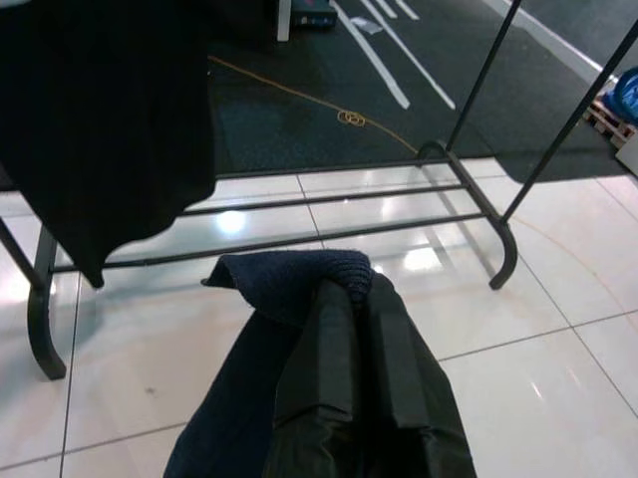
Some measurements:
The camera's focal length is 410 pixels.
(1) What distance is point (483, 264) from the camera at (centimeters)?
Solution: That's 103.8cm.
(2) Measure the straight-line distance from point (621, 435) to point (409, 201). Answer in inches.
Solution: 27.5in or so.
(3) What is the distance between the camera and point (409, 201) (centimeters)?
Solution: Its depth is about 113.8cm.
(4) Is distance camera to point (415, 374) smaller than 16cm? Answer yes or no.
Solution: Yes.
